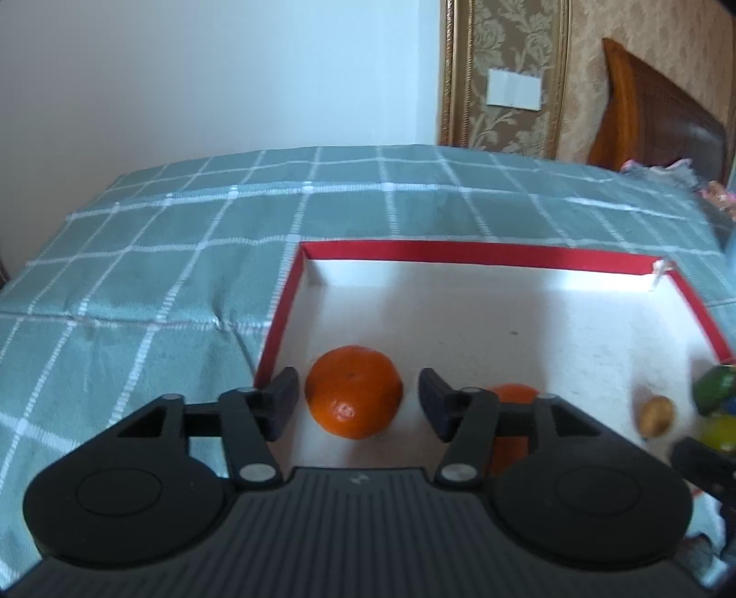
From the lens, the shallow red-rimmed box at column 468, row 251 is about 22.9 centimetres away.
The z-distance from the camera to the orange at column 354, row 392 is 12.9 centimetres.
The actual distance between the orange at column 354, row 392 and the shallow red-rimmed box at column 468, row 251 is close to 14.3 centimetres.
